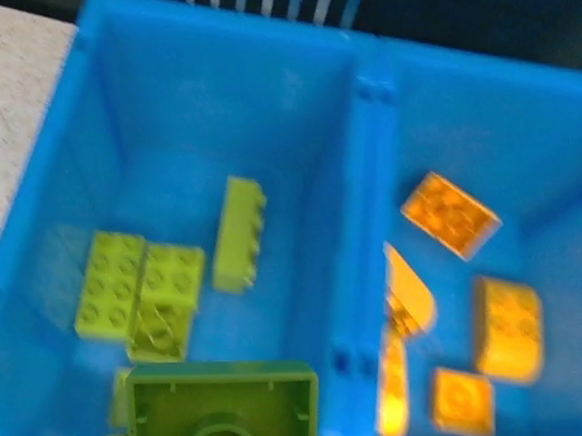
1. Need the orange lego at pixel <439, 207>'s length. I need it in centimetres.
~5.4 cm
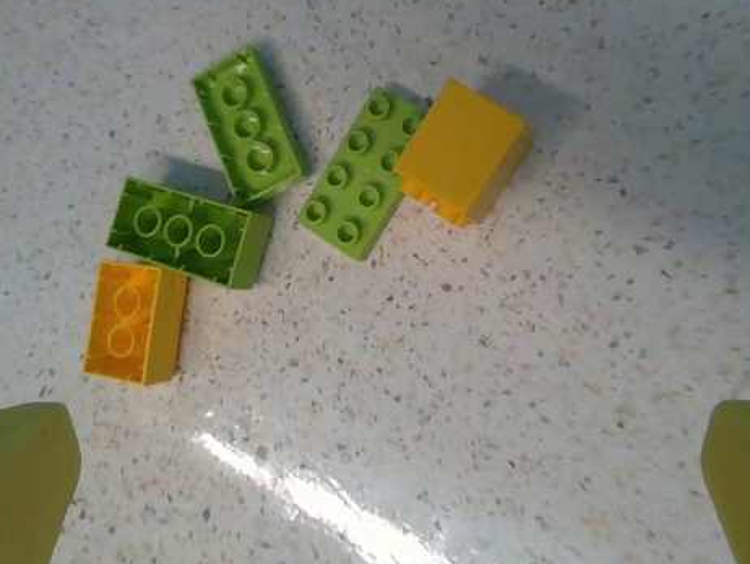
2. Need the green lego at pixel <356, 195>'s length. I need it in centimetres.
~6.3 cm
